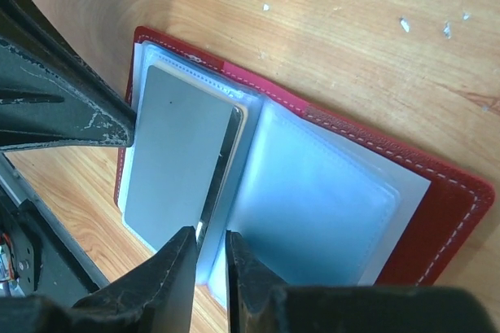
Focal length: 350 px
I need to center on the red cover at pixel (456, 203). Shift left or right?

Right for the red cover at pixel (456, 203).

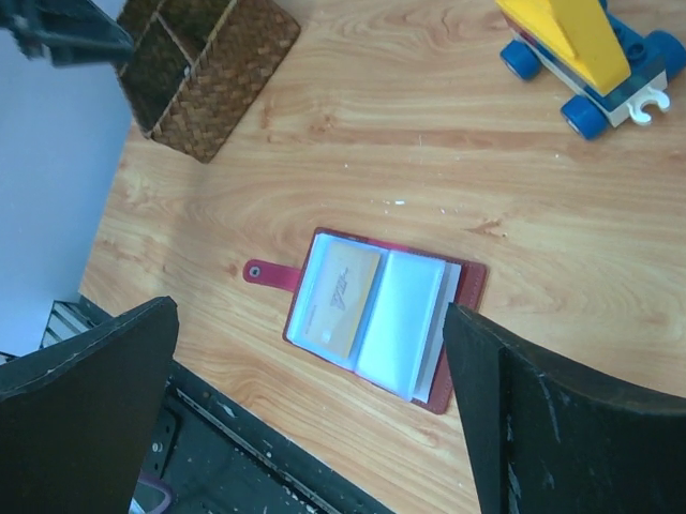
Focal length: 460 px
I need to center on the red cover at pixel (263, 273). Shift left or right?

Left for the red cover at pixel (263, 273).

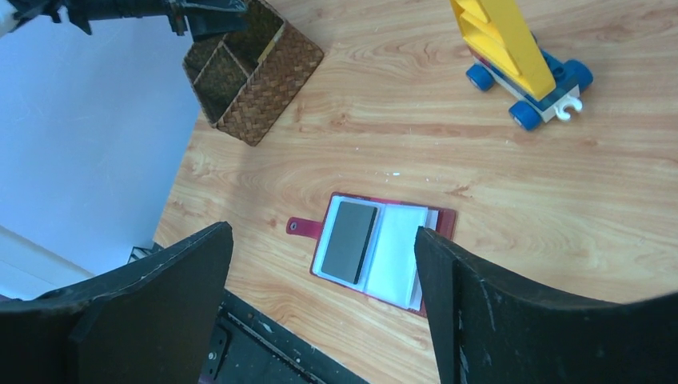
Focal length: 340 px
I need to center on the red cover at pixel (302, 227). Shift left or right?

Left for the red cover at pixel (302, 227).

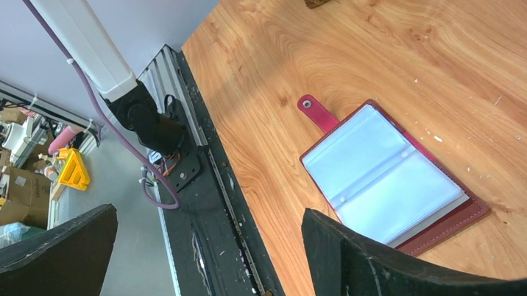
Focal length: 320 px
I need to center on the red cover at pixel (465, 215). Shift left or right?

Right for the red cover at pixel (465, 215).

